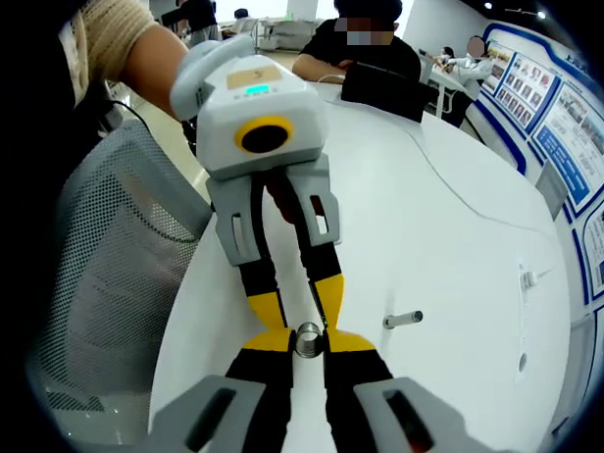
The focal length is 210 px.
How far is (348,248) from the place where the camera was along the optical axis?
24.2 centimetres

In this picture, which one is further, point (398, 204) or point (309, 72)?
point (309, 72)

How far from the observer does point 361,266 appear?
0.759ft

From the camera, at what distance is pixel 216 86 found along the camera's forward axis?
7.3 centimetres

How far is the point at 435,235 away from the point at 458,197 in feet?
0.436

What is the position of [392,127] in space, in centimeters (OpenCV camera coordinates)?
(20.4, -22.7, 40.1)

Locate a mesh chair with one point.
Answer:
[121,245]

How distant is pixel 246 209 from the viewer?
0.430 ft

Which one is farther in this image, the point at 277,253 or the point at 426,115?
the point at 426,115

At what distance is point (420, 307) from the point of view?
0.682 ft

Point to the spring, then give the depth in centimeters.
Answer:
(308, 339), 10.9 centimeters

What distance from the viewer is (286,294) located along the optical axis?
0.209 meters

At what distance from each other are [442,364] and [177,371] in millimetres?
310

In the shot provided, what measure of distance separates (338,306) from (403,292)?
0.131 meters

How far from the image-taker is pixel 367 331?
193 millimetres

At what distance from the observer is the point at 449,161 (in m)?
0.370

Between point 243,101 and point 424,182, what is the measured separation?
345 mm

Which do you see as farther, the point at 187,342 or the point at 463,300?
the point at 463,300

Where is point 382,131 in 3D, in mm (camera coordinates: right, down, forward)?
(170, -203, 384)
